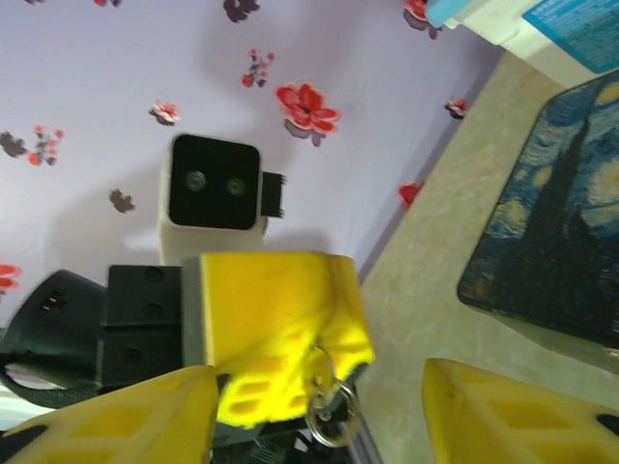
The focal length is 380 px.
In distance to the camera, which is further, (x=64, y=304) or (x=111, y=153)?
(x=111, y=153)

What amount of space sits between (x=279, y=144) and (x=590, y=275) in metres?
0.529

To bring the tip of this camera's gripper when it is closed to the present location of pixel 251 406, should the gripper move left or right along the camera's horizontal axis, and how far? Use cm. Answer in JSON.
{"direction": "left", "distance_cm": 1.9}

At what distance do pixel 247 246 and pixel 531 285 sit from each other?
6.50 inches

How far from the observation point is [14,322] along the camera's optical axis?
18.3 centimetres

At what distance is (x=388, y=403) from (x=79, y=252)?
0.541m

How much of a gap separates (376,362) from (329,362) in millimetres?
406

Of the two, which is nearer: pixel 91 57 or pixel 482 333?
pixel 482 333

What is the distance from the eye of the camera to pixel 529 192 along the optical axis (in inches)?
10.15

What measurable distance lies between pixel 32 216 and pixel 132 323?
60.9 centimetres

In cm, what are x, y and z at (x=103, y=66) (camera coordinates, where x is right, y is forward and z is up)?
(-32.9, 58.8, 26.3)

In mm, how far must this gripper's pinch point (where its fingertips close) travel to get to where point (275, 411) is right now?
33

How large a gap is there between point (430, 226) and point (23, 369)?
0.468 metres

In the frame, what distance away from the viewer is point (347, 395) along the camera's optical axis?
5.07 inches

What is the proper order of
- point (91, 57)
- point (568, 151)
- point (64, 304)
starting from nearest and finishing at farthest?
point (64, 304), point (568, 151), point (91, 57)

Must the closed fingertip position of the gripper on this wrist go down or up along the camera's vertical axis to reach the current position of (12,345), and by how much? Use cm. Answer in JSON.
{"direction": "down", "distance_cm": 1.9}

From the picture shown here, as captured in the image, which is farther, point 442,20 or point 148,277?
point 442,20

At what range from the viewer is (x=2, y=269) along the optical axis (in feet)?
1.997

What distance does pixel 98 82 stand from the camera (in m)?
0.590

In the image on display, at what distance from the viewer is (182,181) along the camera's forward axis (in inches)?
6.50

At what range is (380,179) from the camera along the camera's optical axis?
0.684 metres

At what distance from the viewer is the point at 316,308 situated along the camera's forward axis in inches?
3.45

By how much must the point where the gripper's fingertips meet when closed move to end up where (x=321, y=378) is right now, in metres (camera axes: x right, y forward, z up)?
(0.001, 0.014, -0.005)

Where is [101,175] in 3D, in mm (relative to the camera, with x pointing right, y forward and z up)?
(-345, 612, 94)

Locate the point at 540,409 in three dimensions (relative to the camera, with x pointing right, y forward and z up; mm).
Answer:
(43, 70, -33)

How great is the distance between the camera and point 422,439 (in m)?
0.346

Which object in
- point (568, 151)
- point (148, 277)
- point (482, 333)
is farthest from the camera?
point (482, 333)
